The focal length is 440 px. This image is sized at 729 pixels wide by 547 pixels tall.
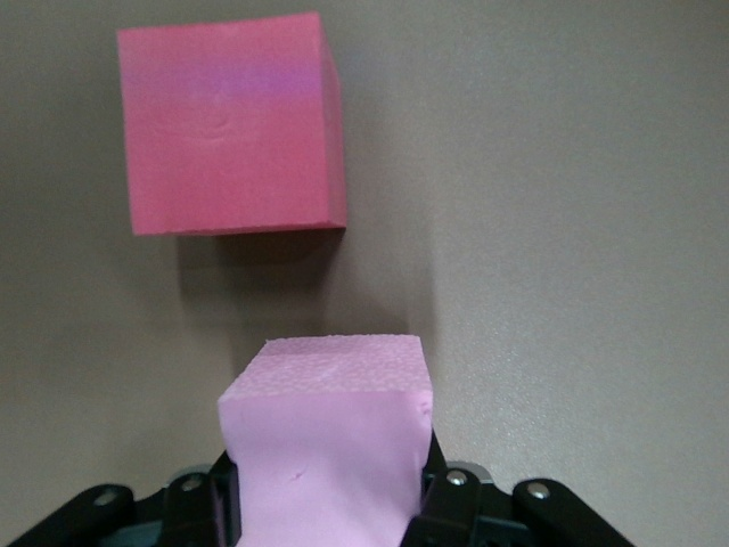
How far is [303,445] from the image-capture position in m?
0.12

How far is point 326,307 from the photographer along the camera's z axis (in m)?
0.19

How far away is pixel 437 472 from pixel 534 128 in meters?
0.14

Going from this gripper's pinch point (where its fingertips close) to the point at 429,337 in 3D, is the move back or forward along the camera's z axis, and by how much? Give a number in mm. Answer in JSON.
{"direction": "forward", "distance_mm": 23}

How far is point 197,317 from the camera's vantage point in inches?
7.54

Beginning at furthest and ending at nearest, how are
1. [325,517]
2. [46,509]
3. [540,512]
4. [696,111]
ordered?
[46,509] → [696,111] → [325,517] → [540,512]

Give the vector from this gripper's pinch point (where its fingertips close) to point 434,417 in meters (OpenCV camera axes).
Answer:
(0.040, 0.001, 0.026)

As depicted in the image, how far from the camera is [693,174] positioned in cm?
17.7

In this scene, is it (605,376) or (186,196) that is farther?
(605,376)

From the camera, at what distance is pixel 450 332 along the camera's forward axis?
0.19m

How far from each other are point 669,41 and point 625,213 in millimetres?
70

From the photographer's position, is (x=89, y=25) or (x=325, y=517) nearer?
(x=325, y=517)

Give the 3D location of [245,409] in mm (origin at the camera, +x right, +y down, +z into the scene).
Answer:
(-34, 38, 124)

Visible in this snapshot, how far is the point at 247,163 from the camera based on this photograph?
0.436ft

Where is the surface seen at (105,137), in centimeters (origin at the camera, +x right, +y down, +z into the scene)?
(-11.3, -5.9, 18.8)

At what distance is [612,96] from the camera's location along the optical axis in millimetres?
177

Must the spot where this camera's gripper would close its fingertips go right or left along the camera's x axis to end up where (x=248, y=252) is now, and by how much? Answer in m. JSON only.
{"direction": "left", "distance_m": 0.040}

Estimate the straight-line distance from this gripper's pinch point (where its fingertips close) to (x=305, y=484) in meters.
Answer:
0.04

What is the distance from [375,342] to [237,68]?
0.11 metres

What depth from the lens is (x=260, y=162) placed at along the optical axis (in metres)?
0.13

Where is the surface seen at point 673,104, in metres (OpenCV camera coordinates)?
(0.124, -0.069, 0.176)

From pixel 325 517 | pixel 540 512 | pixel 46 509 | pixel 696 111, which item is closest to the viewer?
pixel 540 512

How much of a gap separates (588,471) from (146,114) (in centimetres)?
21.7

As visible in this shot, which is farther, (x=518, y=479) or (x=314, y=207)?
(x=518, y=479)

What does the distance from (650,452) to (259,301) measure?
0.18 meters

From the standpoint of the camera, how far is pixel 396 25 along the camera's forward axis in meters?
0.18

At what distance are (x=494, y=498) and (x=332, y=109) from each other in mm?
129
